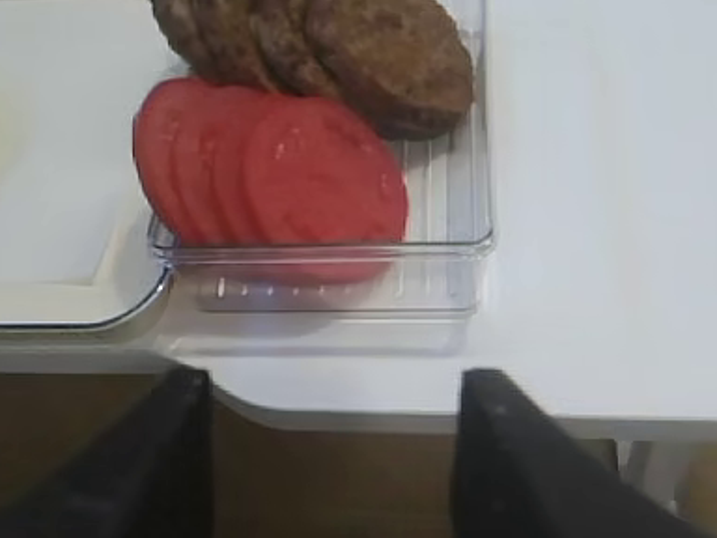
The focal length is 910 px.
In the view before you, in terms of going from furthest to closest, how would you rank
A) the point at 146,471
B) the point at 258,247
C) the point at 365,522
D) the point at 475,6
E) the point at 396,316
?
the point at 365,522
the point at 475,6
the point at 396,316
the point at 258,247
the point at 146,471

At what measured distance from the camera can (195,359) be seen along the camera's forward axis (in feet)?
1.22

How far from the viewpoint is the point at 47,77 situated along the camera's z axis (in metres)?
0.48

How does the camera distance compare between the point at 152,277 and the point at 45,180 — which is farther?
the point at 45,180

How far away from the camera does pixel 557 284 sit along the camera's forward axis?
0.37 meters

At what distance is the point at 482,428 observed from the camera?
0.10 meters

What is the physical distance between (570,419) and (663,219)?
10.3cm

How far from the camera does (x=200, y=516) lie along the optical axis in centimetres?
11.3

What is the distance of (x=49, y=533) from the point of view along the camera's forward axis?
0.08 m

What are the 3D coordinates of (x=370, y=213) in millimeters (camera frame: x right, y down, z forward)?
(5, -23, 383)

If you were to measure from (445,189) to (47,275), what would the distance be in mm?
182

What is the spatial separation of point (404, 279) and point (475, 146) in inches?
3.11

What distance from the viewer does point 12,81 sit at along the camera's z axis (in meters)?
0.49

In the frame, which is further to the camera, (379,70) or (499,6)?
(499,6)

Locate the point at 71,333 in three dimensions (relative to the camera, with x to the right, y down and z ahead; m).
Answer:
(-0.113, 0.025, 0.358)

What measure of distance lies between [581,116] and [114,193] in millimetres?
222

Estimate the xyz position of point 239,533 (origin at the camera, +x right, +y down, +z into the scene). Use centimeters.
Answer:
(-15.0, 33.4, 115.9)

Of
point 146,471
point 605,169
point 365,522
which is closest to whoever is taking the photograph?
point 146,471

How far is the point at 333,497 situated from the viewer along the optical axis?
3.852 ft

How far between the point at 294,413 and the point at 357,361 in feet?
0.11

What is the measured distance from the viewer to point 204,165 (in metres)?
0.36

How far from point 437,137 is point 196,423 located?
32.5 centimetres

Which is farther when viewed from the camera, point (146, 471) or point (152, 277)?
point (152, 277)
